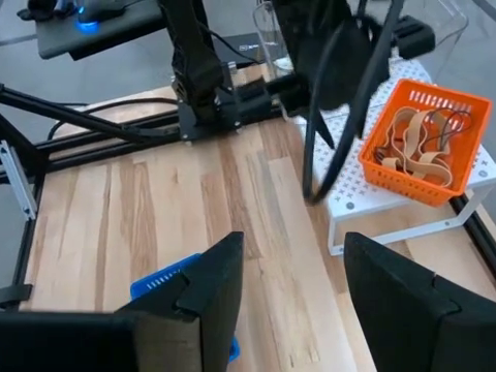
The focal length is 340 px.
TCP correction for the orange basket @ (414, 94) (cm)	right 19, then up 2
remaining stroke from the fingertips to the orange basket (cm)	38
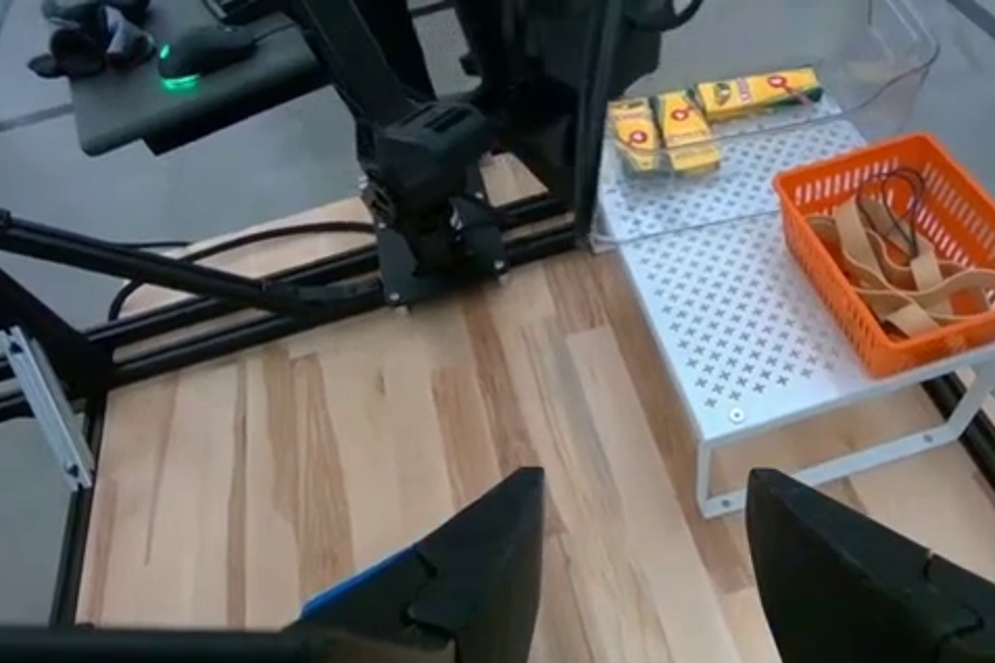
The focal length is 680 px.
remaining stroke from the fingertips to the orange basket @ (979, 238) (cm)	33
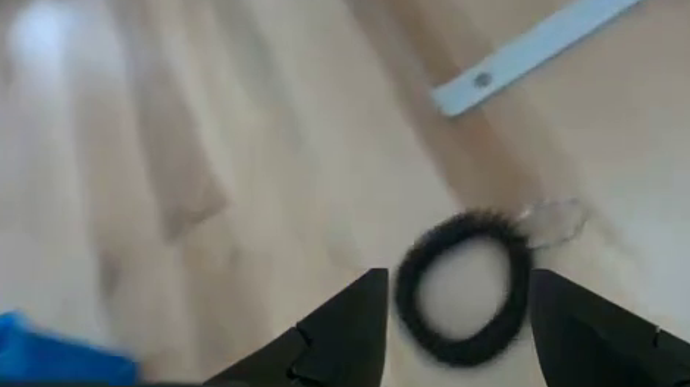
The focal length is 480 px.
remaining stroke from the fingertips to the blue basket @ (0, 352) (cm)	5
